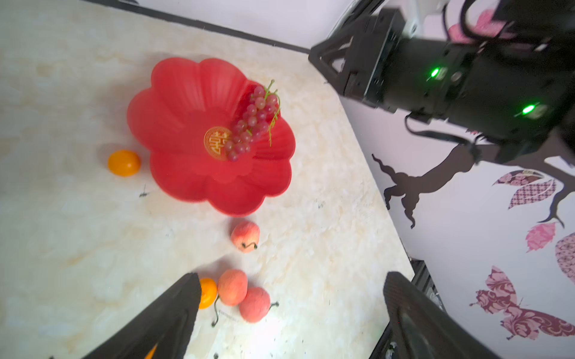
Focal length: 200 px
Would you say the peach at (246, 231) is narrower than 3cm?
no
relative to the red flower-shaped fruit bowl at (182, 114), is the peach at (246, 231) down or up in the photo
down
